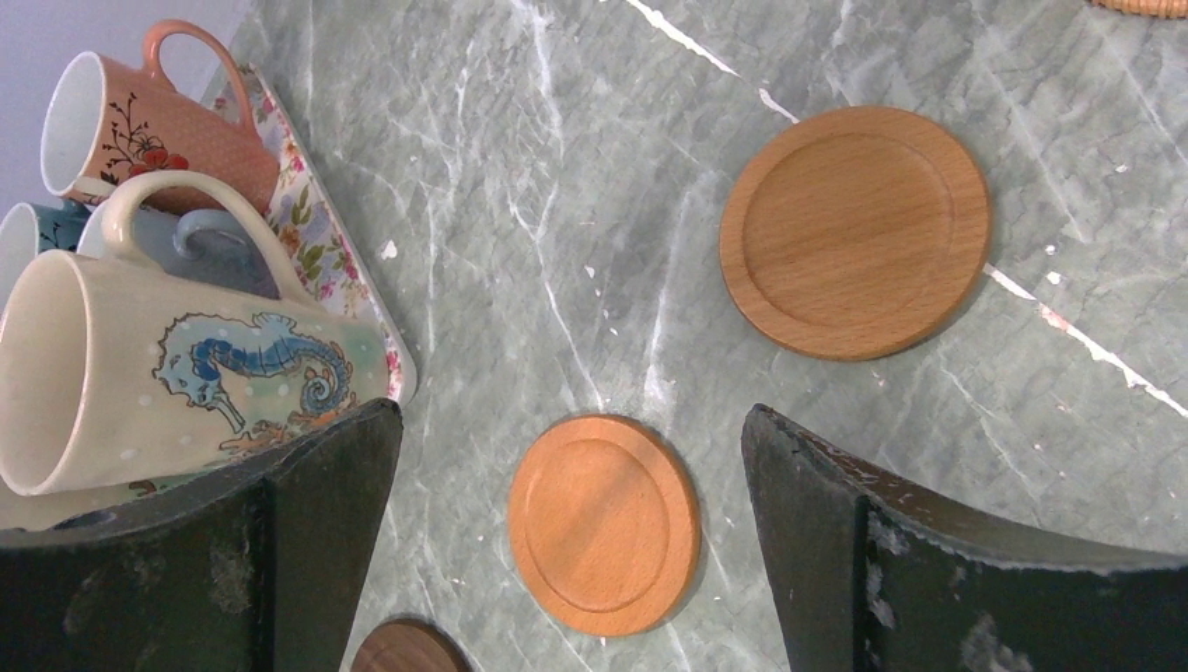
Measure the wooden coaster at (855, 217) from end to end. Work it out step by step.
Actual span ≈ 8.8 cm
Edge pixels: (720, 233), (989, 233)
Span in pixels = 989 − 720 = 269 px
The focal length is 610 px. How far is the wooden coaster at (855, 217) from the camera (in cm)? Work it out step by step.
Depth = focal length × actual span ÷ span in pixels = 610 × 8.8 ÷ 269 = 20.0 cm
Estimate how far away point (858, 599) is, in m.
0.083
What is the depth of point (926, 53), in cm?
20.9
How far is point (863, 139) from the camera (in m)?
0.211
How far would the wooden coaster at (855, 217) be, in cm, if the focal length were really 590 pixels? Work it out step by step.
Depth = focal length × actual span ÷ span in pixels = 590 × 8.8 ÷ 269 = 19.3 cm
